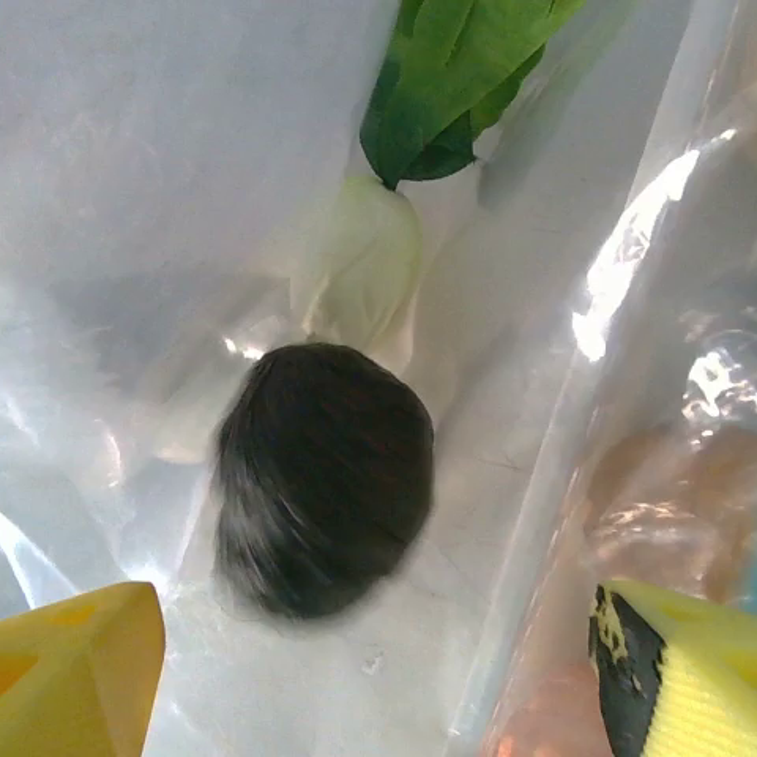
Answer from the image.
Q: how much the gripper must go left-right, up-down and front-back for touching the white radish at (358, 268)? Reply in plain English.
A: Move 0.4cm left, 2.1cm up and 11.1cm forward.
